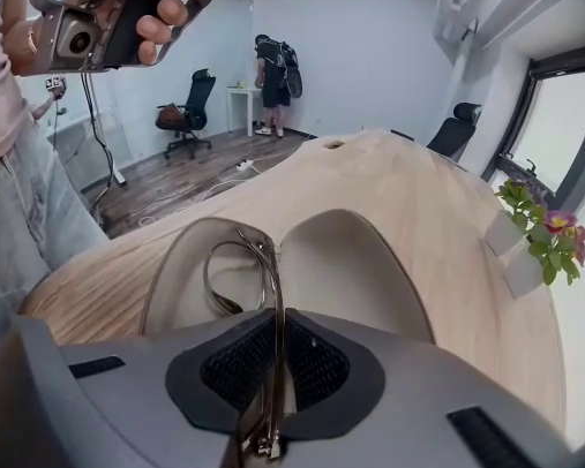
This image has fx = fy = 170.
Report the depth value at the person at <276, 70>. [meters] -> 1.94
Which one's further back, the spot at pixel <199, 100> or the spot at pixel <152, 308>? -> spot at pixel <199, 100>
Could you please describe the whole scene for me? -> A light wooden table fills much of the view, with an open case and a pair of glasses near the gripper and potted flowers on the right. Someone at the left edge is holding a device over the table. Behind them is a white-walled room with dark office chairs and a person with a backpack standing at a small white desk.
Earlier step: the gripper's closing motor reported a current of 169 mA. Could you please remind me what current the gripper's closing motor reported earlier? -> The gripper's closing motor reported a current of 169 mA.
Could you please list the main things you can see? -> I can see a wooden table, glasses, an open case, potted flowers, office chairs, a small white desk, a window and people.
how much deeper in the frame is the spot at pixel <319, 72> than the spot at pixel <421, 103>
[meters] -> 0.41
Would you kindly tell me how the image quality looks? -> Bright, wide-angle distortion, slightly soft
